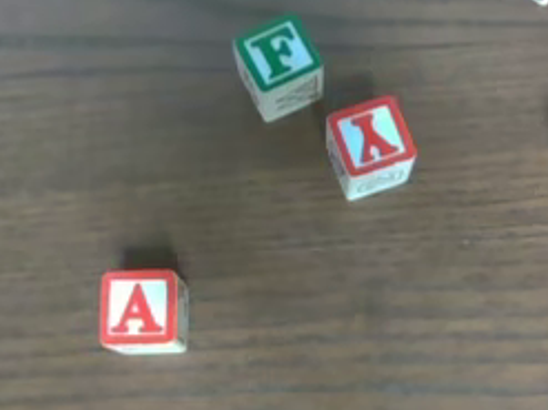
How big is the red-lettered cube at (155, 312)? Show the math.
True span ≈ 3.4 cm
Opposite edges: (100, 312), (187, 312)
Span in the image = 187 − 100 = 87 px
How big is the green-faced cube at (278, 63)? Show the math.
True span ≈ 3.9 cm
Opposite edges: (260, 26), (300, 108)
Span in the image = √((300 − 260)² + (108 − 26)²) = 91 px
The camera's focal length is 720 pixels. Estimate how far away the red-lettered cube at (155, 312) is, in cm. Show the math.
Distance = focal length × true span / span in the image = 720 × 3.4 / 87 = 28.1 cm
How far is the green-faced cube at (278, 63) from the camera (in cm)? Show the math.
Distance = focal length × true span / span in the image = 720 × 3.9 / 91 = 30.9 cm
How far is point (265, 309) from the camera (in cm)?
31.9
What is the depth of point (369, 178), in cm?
30.8
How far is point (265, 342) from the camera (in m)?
0.316
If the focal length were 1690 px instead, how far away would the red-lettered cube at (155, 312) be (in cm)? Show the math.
Distance = focal length × true span / span in the image = 1690 × 3.4 / 87 = 66.0 cm
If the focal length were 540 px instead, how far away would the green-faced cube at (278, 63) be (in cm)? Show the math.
Distance = focal length × true span / span in the image = 540 × 3.9 / 91 = 23.1 cm
